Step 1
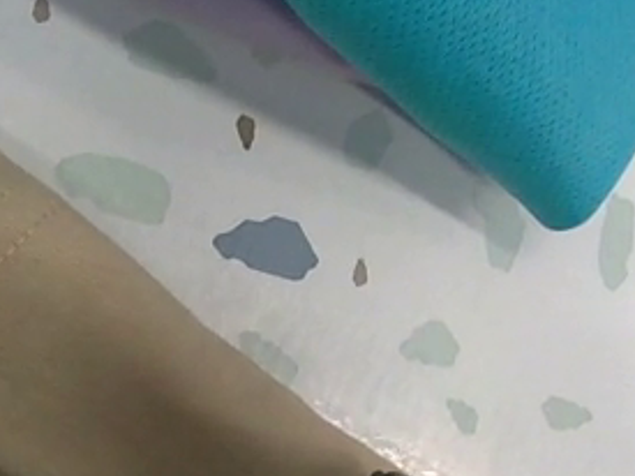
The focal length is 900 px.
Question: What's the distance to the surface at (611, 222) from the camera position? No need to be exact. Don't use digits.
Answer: Eight inches.

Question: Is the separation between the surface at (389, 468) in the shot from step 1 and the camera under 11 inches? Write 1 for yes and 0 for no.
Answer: 1

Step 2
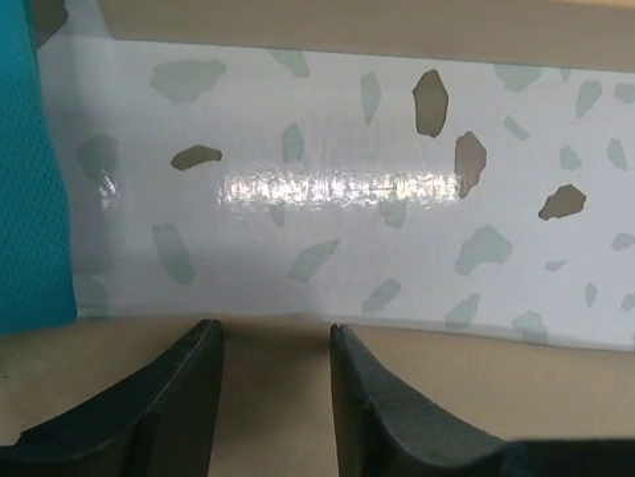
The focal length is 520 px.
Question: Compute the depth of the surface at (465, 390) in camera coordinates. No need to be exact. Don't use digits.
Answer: Seven inches.

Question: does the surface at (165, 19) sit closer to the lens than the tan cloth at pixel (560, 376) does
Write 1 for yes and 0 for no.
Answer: 1

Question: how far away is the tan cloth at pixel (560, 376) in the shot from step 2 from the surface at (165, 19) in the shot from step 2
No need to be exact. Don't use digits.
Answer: Seven inches.

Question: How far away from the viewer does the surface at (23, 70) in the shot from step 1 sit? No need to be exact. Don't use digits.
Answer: Six inches.

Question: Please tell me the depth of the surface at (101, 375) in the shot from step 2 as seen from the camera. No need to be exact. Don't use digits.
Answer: Six inches.

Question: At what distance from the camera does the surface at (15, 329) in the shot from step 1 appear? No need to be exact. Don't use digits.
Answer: Five inches.

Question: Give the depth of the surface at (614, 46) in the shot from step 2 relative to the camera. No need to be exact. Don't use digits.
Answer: Six inches.

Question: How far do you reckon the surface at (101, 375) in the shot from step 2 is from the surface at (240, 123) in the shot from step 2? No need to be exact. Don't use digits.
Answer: Three inches.

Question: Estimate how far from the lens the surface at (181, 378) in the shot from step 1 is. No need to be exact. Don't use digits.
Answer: Six inches.

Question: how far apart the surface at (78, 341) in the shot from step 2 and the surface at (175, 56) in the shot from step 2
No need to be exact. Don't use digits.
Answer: Three inches.

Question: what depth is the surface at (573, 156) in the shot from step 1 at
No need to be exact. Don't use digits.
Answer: Six inches.

